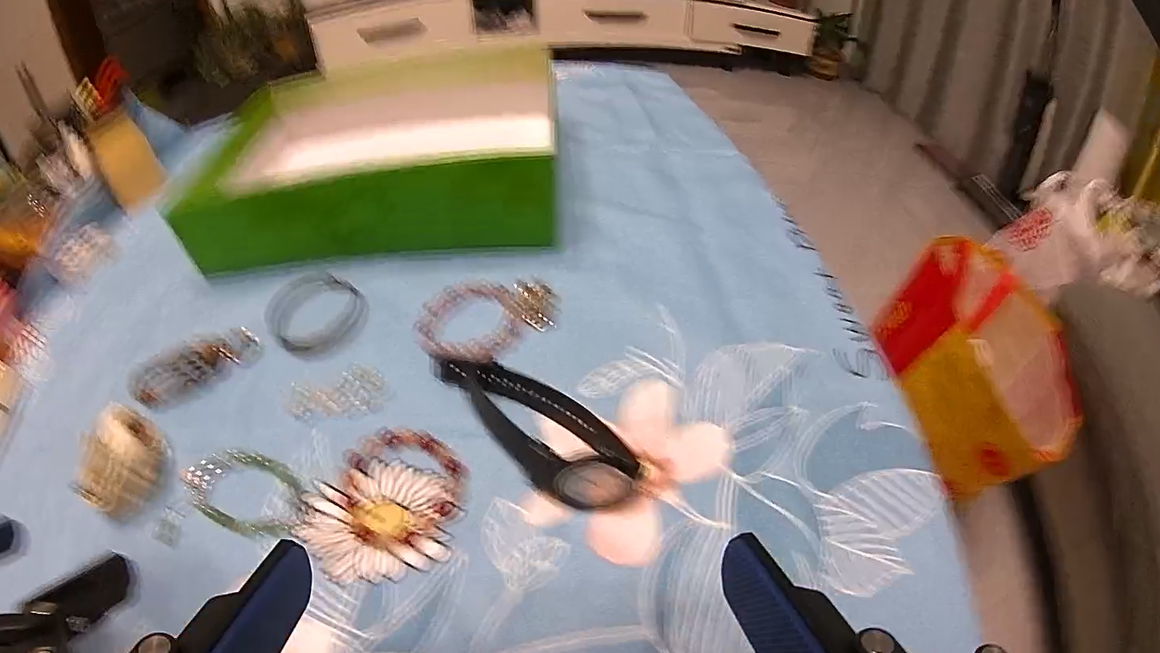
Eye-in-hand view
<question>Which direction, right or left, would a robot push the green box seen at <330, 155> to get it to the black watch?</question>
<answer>Right</answer>
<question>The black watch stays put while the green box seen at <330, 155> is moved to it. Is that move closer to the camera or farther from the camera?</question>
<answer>Closer</answer>
